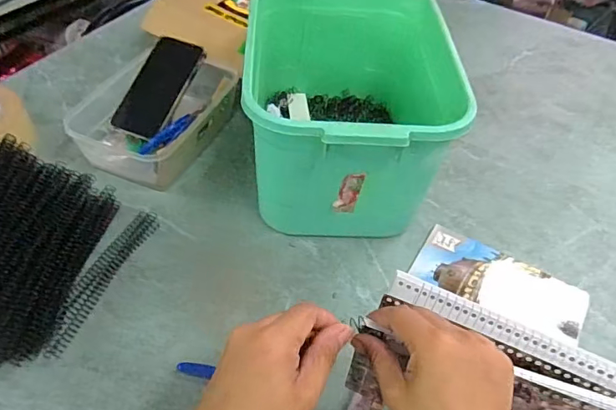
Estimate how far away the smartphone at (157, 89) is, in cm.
67.1
